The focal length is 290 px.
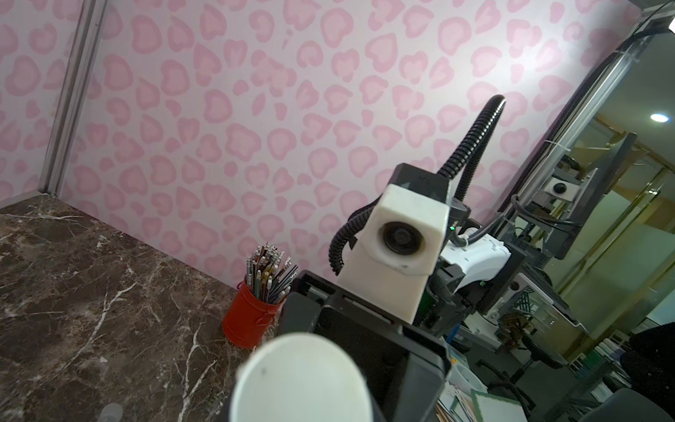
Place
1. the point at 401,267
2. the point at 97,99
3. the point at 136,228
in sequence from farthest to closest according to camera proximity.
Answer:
1. the point at 136,228
2. the point at 97,99
3. the point at 401,267

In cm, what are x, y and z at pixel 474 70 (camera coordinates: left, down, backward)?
(-29.7, -29.4, -69.1)

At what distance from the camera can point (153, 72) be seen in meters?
0.597

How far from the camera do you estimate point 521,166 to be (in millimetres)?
767

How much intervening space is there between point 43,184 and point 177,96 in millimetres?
385

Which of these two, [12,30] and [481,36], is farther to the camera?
[481,36]

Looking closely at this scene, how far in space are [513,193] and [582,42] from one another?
0.321m

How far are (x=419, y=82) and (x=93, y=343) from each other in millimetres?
781

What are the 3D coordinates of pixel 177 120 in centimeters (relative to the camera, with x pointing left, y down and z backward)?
(38.1, -19.9, -63.6)

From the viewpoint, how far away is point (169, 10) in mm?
566

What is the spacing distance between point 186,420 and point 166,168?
1.661 feet

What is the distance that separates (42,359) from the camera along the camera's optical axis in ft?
1.153

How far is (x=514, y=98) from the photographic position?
0.719m

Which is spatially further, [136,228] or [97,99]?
[136,228]

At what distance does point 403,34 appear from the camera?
651mm

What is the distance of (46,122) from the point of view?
0.546 m

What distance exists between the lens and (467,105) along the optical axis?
713 mm
